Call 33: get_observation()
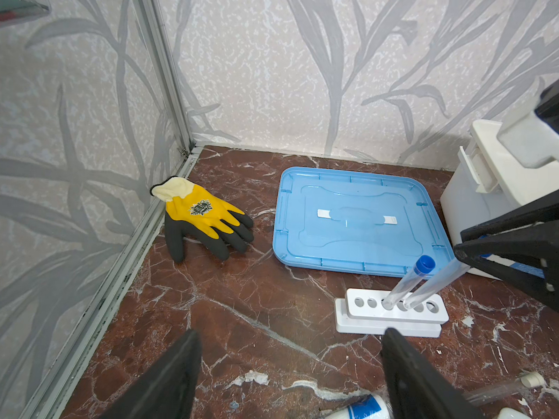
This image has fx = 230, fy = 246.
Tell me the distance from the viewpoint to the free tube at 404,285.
275 millimeters
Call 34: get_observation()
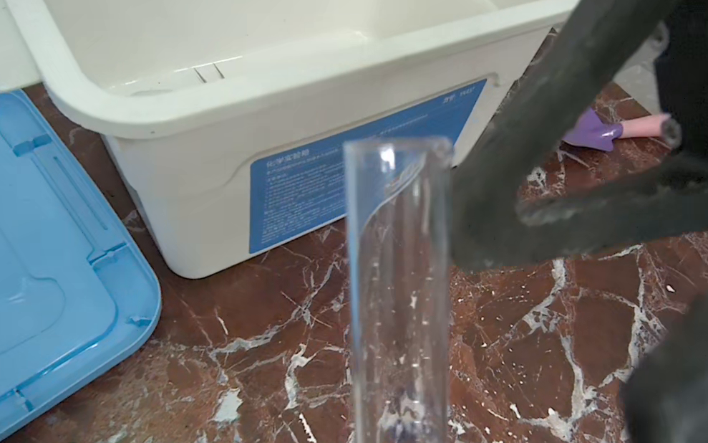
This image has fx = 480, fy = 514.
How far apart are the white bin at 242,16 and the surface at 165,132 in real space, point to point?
280 millimeters
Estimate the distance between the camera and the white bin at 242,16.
447 millimeters
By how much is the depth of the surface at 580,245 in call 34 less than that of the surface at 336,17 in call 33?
357 millimeters
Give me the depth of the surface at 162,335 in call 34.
326 millimeters
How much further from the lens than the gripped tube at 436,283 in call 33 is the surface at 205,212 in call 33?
192 millimeters
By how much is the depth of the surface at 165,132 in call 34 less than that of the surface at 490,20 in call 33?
217 millimeters
